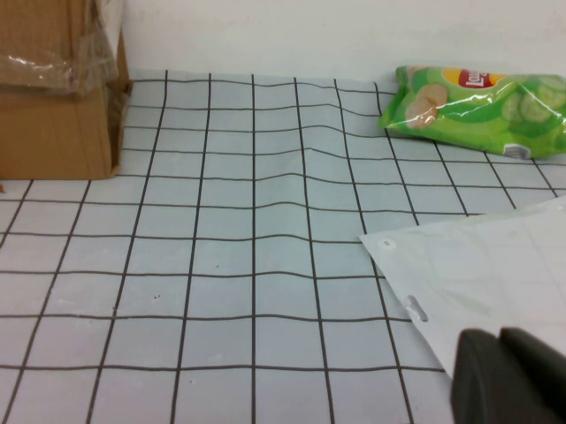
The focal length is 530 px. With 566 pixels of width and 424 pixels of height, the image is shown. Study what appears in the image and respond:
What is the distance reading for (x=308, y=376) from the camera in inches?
12.50

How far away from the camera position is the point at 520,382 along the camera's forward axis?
90 mm

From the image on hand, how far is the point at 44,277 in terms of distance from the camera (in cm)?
34.8

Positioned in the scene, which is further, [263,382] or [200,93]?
[200,93]

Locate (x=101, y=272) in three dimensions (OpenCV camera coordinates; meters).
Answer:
(-0.116, 0.036, 0.357)

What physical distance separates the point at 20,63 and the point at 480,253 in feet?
1.13

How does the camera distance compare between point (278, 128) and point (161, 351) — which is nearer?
point (161, 351)

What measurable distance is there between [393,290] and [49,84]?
268 millimetres

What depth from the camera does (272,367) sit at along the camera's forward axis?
1.048 feet

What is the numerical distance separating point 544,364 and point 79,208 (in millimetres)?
358

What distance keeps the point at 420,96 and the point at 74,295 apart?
340mm

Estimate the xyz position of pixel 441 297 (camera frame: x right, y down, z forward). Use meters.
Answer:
(0.115, 0.055, 0.371)

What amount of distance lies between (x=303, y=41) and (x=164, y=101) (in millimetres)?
152

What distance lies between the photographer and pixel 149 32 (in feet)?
1.70

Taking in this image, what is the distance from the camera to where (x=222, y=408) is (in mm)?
298

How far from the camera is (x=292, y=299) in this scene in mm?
357

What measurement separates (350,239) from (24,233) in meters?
0.23

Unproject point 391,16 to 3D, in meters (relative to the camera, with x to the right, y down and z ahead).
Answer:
(0.113, -0.198, 0.526)

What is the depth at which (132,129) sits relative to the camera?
1.555 feet

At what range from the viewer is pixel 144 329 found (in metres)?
0.33

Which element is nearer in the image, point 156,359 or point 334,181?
point 156,359
